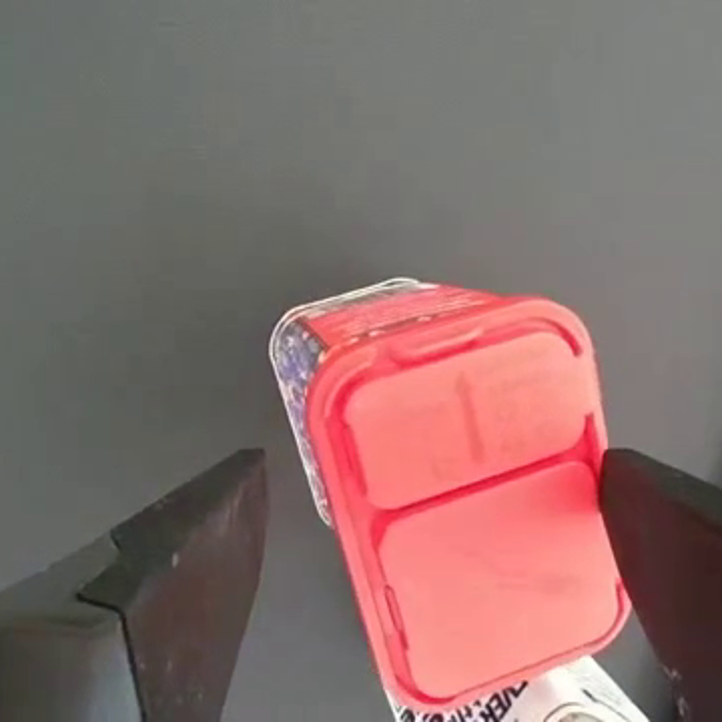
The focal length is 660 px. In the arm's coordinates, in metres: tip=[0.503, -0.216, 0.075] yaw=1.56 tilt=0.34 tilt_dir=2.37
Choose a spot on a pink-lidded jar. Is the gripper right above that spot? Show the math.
Pink-lidded jar: at (468, 510)
Going straight down, the gripper lands at: (433, 475)
Offset right in the picture ≈ 0.003 m
Offset up in the picture ≈ -0.004 m
Picture right, in the arm's axes = (cos(yaw), sin(yaw)) = (cos(1.56), sin(1.56)) = (0.011, 1.000)
Picture up, in the arm's axes = (-sin(yaw), cos(yaw)) = (-1.000, 0.011)
Move = offset right × picture right + offset up × picture up = 0.003 × (0.011, 1.000) + (-0.004) × (-1.000, 0.011) = (0.004, 0.003) m
Goal = tip + move = (0.503, -0.216) + (0.004, 0.003) = (0.507, -0.213) m
Distance to move = √(0.004² + 0.003²) = 0.005 m
Lined up (within 0.02 m)? 0.005 < 0.02, so yes
